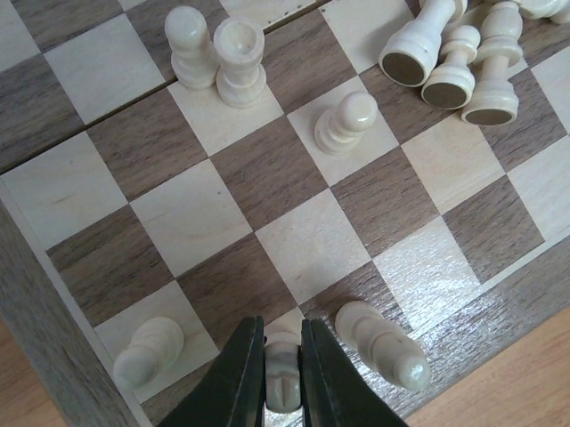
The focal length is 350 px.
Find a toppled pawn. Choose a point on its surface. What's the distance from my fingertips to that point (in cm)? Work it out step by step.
Where the fingertips would meet: at (284, 340), depth ≈ 9.5 cm
Toppled pawn: at (386, 350), depth ≈ 8.6 cm
Ahead = object depth - fingertip depth = 8.6 - 9.5 = -0.9 cm
Right of the fingertips ≈ 2.5 cm
Down from the fingertips ≈ -0.1 cm
Straight-line distance = sqrt(ahead^2 + right^2 + down^2) = sqrt((-0.9)^2 + 2.5^2 + (-0.1)^2) = 2.7 cm
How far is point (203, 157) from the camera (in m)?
0.12
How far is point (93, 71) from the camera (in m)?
0.12
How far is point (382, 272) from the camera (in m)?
0.12
